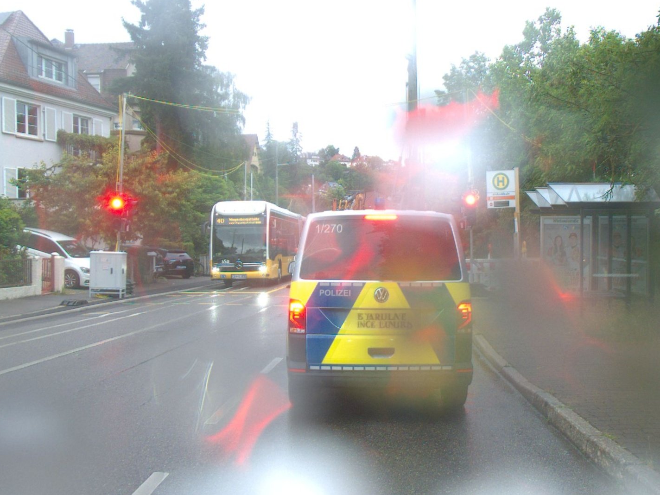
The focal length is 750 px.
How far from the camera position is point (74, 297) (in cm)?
2249

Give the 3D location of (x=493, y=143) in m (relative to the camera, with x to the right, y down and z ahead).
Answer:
(7.85, -4.78, 35.70)

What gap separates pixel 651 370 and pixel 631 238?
403 inches

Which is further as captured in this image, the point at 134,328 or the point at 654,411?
the point at 134,328

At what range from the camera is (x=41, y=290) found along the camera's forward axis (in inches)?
883

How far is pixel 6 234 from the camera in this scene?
21.2m

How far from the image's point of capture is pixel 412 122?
58065 millimetres

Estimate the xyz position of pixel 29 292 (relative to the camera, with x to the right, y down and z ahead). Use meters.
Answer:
(-8.57, 1.22, 21.76)

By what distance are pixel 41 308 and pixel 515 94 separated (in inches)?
855

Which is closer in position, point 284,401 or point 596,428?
point 596,428

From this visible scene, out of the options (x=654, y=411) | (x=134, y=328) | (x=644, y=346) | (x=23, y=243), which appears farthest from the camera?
(x=23, y=243)

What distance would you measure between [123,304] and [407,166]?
38906 millimetres

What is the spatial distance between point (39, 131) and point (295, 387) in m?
33.8

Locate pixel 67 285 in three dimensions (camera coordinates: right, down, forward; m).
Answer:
(-9.20, 1.28, 26.76)

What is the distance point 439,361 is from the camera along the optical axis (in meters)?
6.94

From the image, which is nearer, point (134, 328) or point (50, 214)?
point (134, 328)

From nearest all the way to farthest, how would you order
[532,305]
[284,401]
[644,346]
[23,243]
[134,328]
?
[284,401] → [644,346] → [134,328] → [532,305] → [23,243]

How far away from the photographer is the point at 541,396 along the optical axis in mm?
7511

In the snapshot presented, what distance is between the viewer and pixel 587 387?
26.2 ft

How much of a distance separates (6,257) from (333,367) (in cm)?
1689

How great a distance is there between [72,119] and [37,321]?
24.9 m

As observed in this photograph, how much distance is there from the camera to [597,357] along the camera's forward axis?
10.2 meters

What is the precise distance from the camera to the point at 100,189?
28512 millimetres
